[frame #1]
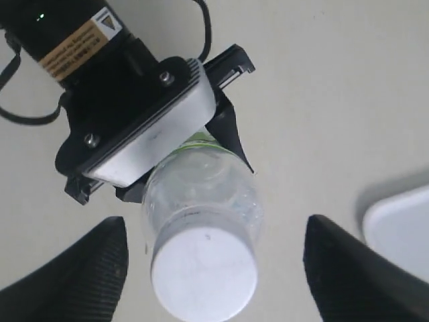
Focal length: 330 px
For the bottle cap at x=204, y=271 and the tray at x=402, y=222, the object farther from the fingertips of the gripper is the tray.
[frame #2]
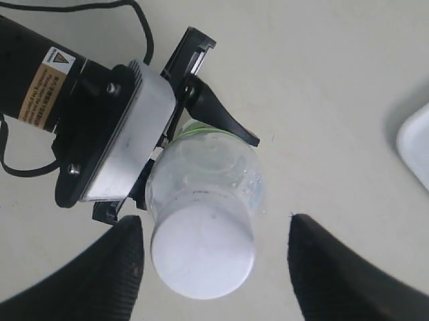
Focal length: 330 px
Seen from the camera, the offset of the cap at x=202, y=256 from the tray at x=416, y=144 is 21.3cm left, 4.3cm down and 22.4cm back.
